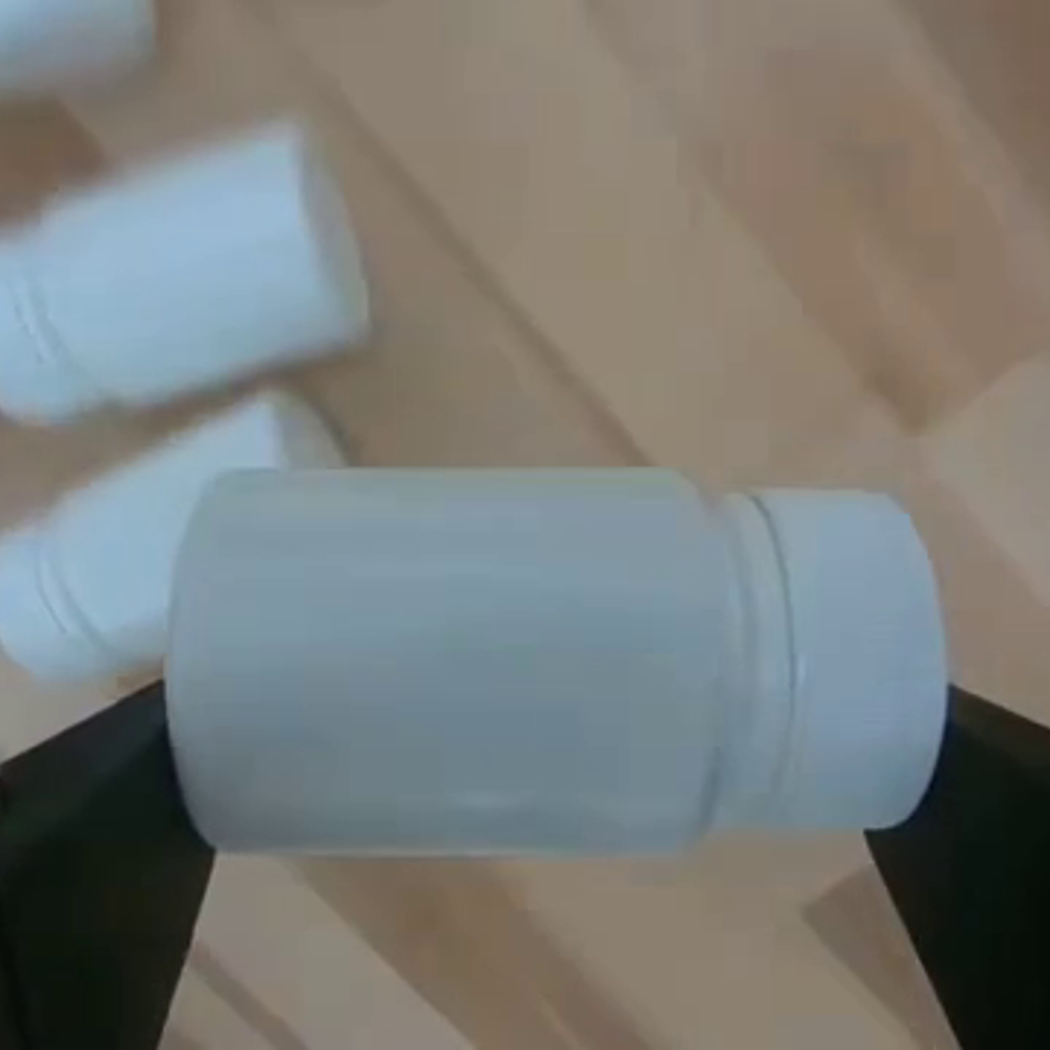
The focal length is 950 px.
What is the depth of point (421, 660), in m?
0.082
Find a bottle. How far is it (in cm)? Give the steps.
Position in the image: (517, 660)
Endpoints: (170, 662), (943, 662)
Size in pixels = 943 − 170 = 773 px
True size ≈ 6.8 cm
Depth = focal length × true size ÷ size in pixels = 950 × 6.8 ÷ 773 = 8.4 cm
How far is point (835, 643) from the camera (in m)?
0.083
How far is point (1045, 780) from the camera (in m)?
0.071
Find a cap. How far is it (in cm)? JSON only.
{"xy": [24, 374], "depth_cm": 17.2}
